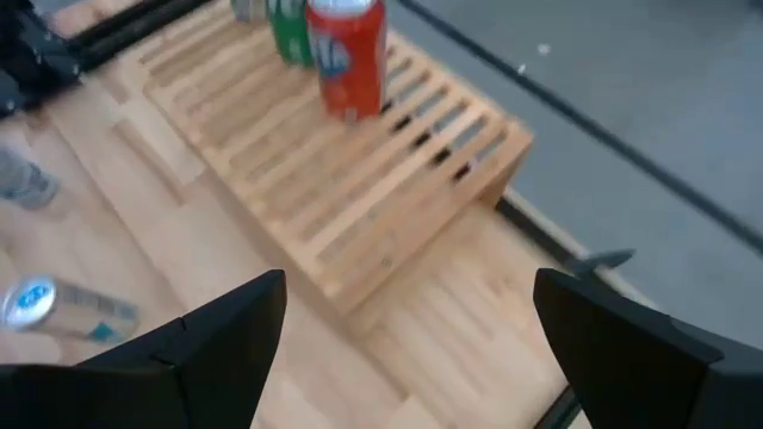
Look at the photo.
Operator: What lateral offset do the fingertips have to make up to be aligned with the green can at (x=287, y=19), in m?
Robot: 0.097 meters to the left
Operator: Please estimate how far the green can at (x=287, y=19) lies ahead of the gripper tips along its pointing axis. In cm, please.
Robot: 31.2 centimeters
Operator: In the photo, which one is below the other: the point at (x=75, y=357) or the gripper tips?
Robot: the point at (x=75, y=357)
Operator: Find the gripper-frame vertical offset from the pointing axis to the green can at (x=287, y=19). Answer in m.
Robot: 0.102 meters up
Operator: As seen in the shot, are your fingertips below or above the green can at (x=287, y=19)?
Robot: below
